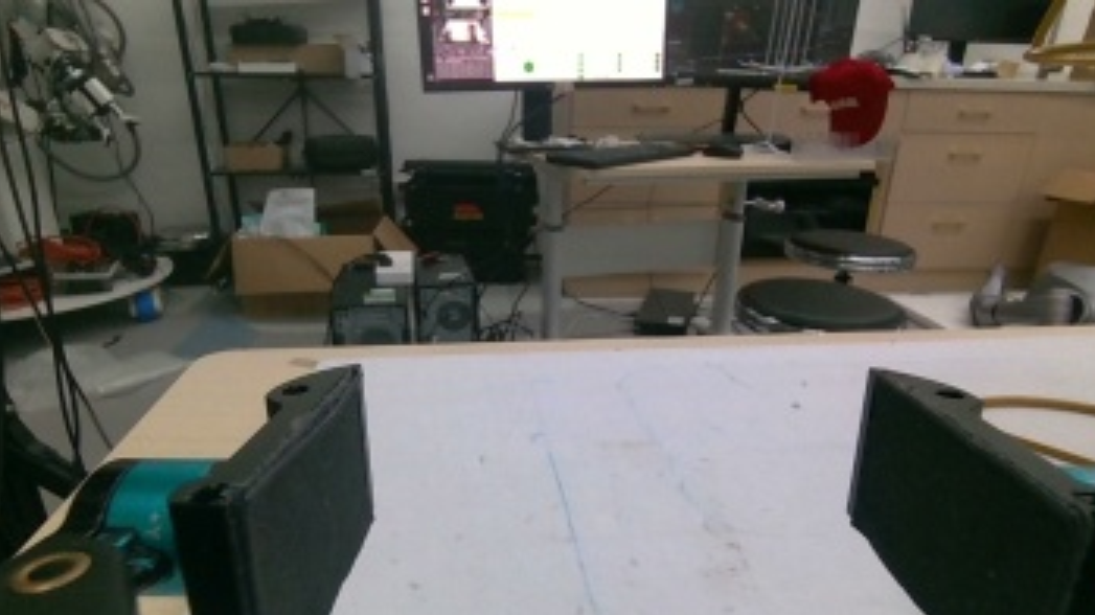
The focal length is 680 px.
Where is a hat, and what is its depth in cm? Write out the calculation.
Pixel: (851, 86)
Endpoints: (837, 63), (878, 134)
Size in pixels = √((878 - 837)² + (134 - 63)²) = 82 px
Physical size ≈ 19.5 cm
Distance = focal length × physical size / size in pixels = 680 × 19.5 / 82 = 161.7 cm
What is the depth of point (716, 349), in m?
0.454
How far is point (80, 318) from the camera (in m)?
2.388
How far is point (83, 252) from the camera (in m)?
2.252
